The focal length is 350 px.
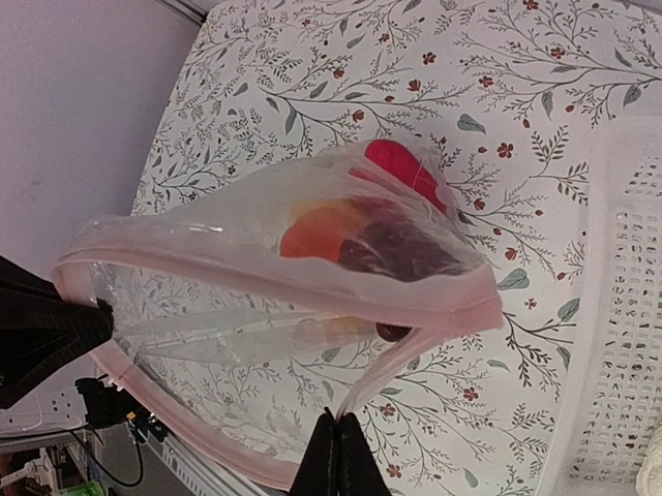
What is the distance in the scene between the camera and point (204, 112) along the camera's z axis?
0.539 meters

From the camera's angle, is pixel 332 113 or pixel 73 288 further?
pixel 332 113

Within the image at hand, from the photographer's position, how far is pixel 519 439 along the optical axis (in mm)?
267

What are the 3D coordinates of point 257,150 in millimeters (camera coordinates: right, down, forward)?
(-103, -131, 464)

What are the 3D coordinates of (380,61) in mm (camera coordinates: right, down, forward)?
(57, -223, 383)

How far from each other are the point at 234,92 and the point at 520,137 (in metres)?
0.419

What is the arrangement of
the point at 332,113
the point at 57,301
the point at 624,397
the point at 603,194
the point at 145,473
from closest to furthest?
the point at 57,301 → the point at 603,194 → the point at 624,397 → the point at 332,113 → the point at 145,473

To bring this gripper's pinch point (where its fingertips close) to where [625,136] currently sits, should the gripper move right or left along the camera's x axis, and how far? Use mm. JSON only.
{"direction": "right", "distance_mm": 191}

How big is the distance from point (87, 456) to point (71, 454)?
0.705ft

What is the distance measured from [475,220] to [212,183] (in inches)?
14.63

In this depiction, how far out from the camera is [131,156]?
0.632m

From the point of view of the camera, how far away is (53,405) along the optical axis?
36.3 cm

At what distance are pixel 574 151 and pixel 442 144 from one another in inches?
5.34

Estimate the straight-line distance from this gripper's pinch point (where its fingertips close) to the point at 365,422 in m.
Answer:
0.290

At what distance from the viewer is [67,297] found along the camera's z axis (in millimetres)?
114

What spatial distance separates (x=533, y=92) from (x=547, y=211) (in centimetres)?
12.4

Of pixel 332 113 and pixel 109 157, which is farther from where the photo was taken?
pixel 109 157

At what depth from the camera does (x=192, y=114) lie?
1.822 ft

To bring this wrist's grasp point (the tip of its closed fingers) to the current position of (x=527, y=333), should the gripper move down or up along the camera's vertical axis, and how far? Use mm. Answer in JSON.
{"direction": "down", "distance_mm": 27}

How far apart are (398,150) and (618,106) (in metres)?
0.233

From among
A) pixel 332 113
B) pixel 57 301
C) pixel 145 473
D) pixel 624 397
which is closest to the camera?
pixel 57 301

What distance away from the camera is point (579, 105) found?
268mm

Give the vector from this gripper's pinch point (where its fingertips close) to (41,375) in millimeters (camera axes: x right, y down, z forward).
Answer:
(-131, 6, 20)

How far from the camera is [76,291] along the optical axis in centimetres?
11.6

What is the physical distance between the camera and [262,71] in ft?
1.576

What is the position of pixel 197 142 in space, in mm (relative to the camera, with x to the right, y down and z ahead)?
(-223, -172, 536)
